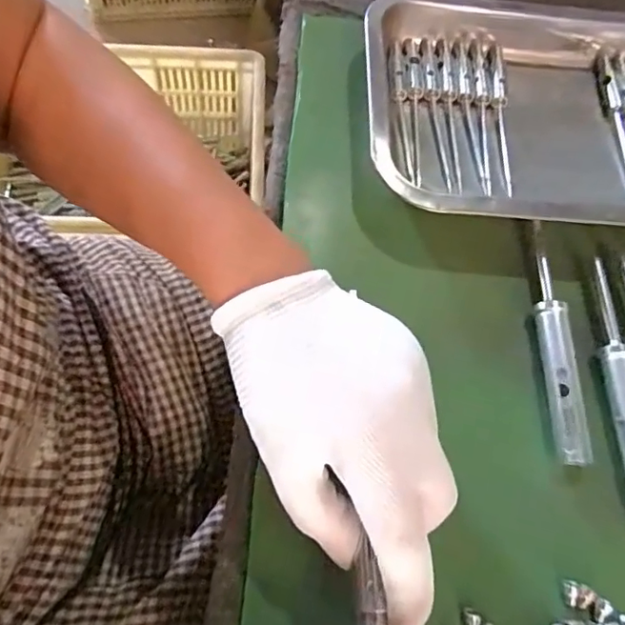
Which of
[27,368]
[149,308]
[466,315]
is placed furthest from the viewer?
[149,308]

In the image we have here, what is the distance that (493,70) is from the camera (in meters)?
0.386

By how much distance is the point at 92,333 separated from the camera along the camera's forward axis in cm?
41.7

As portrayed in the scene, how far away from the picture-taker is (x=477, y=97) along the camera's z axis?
15.14 inches

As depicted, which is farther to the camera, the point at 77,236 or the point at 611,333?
the point at 77,236

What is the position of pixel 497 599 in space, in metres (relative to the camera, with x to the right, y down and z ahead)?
(0.088, 0.135, 0.281)

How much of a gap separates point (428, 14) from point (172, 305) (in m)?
0.301

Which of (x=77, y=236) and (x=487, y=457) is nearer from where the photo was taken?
(x=487, y=457)

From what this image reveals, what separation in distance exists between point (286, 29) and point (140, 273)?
0.234 metres

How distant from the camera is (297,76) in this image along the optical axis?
389 mm

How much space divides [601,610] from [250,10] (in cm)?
115.3

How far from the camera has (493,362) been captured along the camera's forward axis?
326 millimetres

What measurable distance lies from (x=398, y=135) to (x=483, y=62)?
0.089 meters

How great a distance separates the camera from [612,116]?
1.304 feet

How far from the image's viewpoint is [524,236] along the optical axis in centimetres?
34.4

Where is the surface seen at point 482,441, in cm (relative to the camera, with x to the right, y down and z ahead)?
(9.2, 6.8, 31.1)

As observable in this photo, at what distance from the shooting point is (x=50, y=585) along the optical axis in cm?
35.4

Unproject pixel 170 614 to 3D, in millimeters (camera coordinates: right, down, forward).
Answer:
(-96, 198, 383)

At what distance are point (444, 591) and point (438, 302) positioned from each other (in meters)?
0.150

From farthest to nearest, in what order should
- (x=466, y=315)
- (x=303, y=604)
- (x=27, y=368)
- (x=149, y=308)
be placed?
(x=149, y=308) > (x=466, y=315) > (x=303, y=604) > (x=27, y=368)

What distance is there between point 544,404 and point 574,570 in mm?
81

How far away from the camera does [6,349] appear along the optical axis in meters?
0.218
